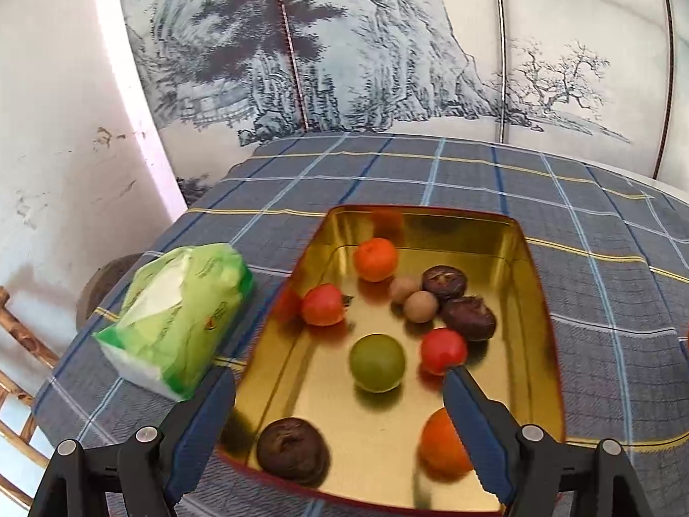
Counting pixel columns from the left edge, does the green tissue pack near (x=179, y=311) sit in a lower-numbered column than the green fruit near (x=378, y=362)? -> yes
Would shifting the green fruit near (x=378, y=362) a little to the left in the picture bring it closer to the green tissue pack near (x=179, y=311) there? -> yes
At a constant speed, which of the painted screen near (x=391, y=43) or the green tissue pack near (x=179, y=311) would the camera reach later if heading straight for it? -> the painted screen
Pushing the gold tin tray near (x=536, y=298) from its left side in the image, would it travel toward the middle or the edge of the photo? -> the edge
